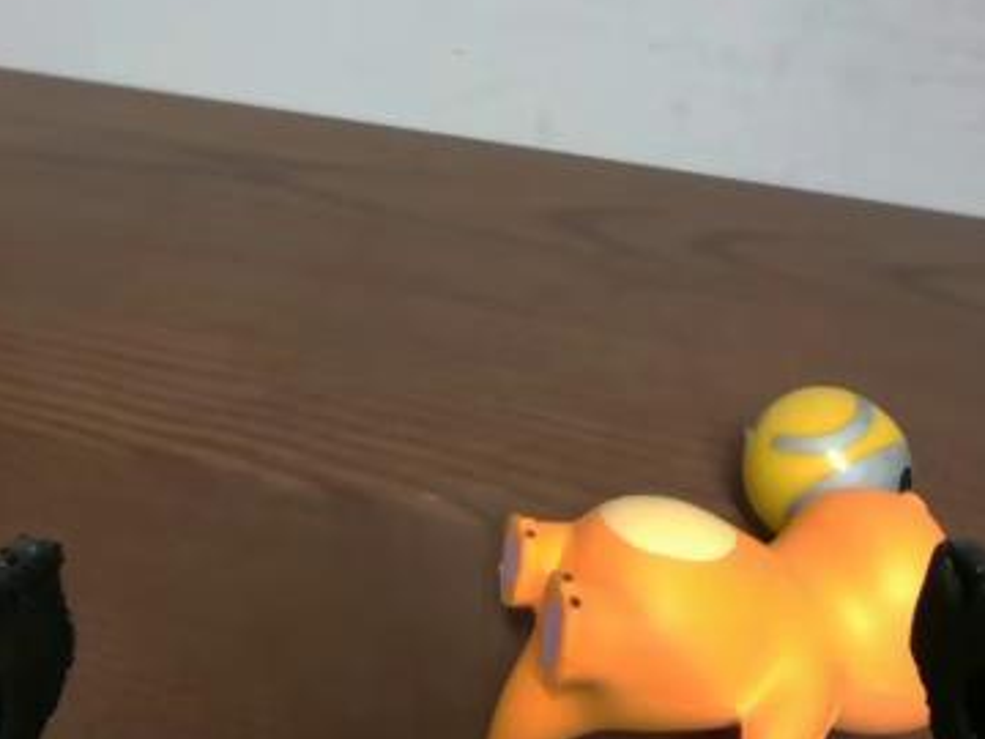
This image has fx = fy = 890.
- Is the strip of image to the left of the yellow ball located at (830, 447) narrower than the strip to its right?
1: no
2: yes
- 1
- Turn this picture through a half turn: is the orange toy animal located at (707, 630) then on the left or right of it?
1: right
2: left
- 2
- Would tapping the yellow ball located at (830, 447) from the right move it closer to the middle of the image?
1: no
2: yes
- 2
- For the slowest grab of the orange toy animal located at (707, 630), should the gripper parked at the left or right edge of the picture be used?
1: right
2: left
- 2
